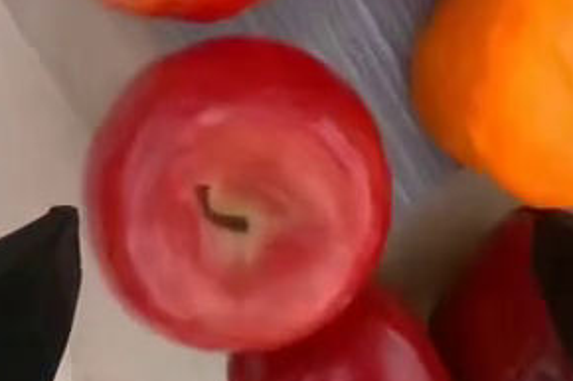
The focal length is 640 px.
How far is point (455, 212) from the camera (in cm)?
22.1
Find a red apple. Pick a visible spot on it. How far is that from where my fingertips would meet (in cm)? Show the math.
Where the fingertips would meet: pixel (319, 230), depth ≈ 10.9 cm
Red apple: pixel (236, 192), depth ≈ 13.6 cm
Forward = object depth - fingertip depth = 13.6 - 10.9 = 2.7 cm
Right of the fingertips ≈ -1.5 cm
Down from the fingertips ≈ -0.3 cm
Total distance = sqrt(forward^2 + right^2 + down^2) = sqrt(2.7^2 + (-1.5)^2 + (-0.3)^2) = 3.1 cm
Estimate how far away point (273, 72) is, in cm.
14.2
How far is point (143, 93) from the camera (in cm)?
14.2
